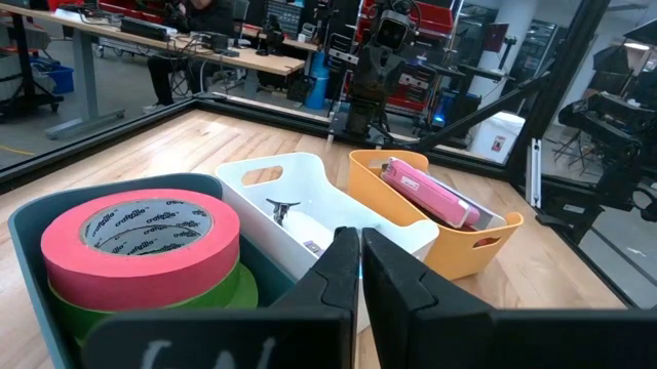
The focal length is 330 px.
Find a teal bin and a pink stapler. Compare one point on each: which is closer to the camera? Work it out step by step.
Teal bin: at (37, 213), depth ≈ 21.6 cm
Pink stapler: at (409, 180), depth ≈ 43.9 cm
Compare the depths: 21.6 < 43.9
Answer: teal bin
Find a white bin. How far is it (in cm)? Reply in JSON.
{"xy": [496, 134], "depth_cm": 344.6}
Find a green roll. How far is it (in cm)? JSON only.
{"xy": [78, 318], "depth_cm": 19.0}
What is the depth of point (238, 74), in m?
3.063
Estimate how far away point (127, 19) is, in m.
1.961
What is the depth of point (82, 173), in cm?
41.6
